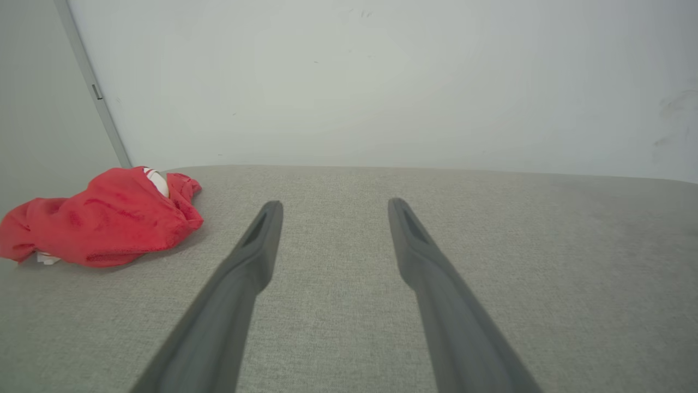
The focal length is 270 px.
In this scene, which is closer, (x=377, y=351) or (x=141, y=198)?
(x=377, y=351)

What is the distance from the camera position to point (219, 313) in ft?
0.20

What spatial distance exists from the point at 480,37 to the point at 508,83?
0.399ft

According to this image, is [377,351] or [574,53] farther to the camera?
[574,53]

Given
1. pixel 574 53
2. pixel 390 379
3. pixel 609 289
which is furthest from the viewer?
pixel 574 53

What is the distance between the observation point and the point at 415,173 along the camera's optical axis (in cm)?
46.1

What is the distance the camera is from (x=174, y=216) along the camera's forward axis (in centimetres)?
26.8

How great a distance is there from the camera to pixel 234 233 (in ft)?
1.00

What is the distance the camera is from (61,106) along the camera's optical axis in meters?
0.55

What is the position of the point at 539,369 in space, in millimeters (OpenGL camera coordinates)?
(139, -132, -182)

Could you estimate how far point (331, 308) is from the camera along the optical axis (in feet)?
0.73

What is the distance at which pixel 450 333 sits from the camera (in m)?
0.06

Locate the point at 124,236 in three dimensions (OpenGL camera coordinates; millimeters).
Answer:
(-221, -50, -256)

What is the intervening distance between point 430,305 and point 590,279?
0.29m

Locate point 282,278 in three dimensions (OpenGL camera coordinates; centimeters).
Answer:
(-6.1, -8.6, -24.8)

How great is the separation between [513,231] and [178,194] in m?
0.40

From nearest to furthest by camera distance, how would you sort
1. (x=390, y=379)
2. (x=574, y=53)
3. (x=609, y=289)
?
(x=390, y=379) → (x=609, y=289) → (x=574, y=53)

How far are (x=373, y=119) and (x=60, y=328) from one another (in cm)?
60.1

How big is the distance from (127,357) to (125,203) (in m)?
0.15

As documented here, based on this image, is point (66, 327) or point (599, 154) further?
point (599, 154)

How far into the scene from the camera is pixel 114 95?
0.66m

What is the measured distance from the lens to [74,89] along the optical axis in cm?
58.1

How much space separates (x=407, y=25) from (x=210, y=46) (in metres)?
0.43
